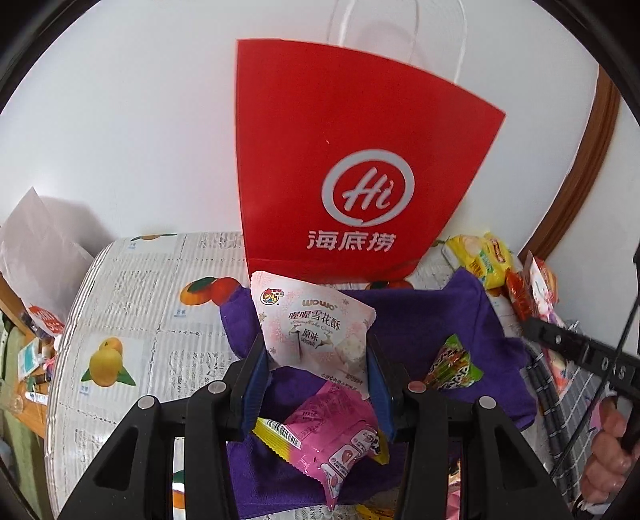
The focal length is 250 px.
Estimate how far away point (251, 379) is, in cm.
8.2
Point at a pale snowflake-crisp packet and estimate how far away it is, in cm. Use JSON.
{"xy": [314, 329], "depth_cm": 10.2}
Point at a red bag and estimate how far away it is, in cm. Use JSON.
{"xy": [359, 152], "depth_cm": 17.0}
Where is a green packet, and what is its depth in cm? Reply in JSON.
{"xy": [452, 371], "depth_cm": 21.2}
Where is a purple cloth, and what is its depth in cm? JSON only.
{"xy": [412, 325], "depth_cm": 29.0}
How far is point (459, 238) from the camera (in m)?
0.37
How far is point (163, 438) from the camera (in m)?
0.06
